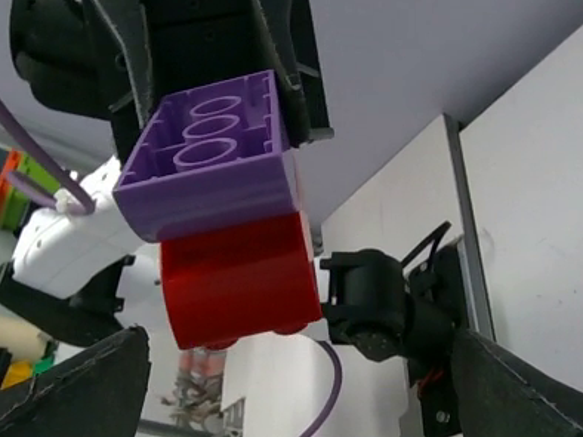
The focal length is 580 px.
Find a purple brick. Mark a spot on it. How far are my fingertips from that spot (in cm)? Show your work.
Where the fingertips would meet: pixel (298, 339), depth ~ 14.9 cm
Purple brick: pixel (210, 166), depth ~ 10.8 cm
Ahead = object depth - fingertip depth = 10.8 - 14.9 = -4.1 cm
Right of the fingertips ~ -1.5 cm
Down from the fingertips ~ -3.7 cm
Total distance = sqrt(ahead**2 + right**2 + down**2) = sqrt((-4.1)**2 + (-1.5)**2 + (-3.7)**2) = 5.7 cm
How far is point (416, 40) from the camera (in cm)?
65.0
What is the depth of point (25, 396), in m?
0.097
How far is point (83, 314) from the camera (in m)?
0.506
